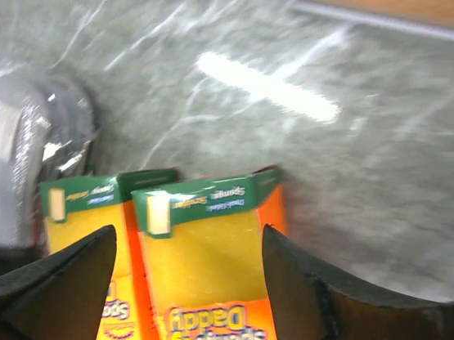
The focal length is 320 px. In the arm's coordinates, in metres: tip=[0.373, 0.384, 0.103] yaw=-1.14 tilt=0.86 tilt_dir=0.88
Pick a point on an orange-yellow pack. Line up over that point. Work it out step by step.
Orange-yellow pack: at (202, 225)
Going straight down, the gripper lands at: (204, 226)
Gap right in the picture ≈ -0.001 m
Gap up in the picture ≈ 0.000 m
Picture right, in the arm's axes = (cos(yaw), sin(yaw)) = (cos(-1.14), sin(-1.14)) = (0.418, -0.909)
Picture up, in the arm's axes = (-sin(yaw), cos(yaw)) = (0.909, 0.418)
Move = gap right × picture right + gap up × picture up = -0.001 × (0.418, -0.909) + 0.000 × (0.909, 0.418) = (0.000, 0.001) m
Goal = tip + move = (0.373, 0.384) + (0.000, 0.001) = (0.373, 0.385) m
Length of the move = √(0.000² + 0.001²) = 0.001 m
Lined up before the move (within 0.02 m)? 0.001 < 0.02, so yes
